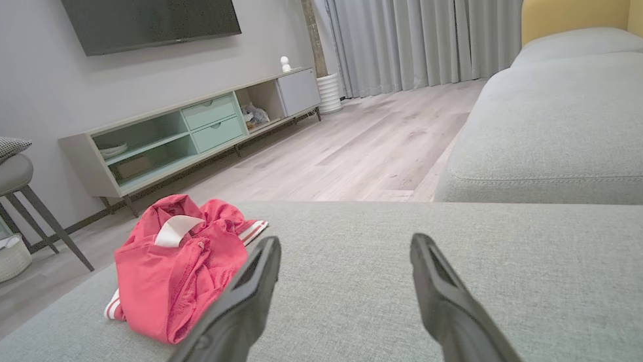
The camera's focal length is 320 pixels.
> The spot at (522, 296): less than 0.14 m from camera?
No.
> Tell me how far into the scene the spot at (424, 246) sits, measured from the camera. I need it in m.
0.094 m from the camera.
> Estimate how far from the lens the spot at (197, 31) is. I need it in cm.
Estimated at 242.9 cm.
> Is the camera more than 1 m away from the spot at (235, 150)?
Yes.
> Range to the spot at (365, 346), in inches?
Looks like 8.1 in.
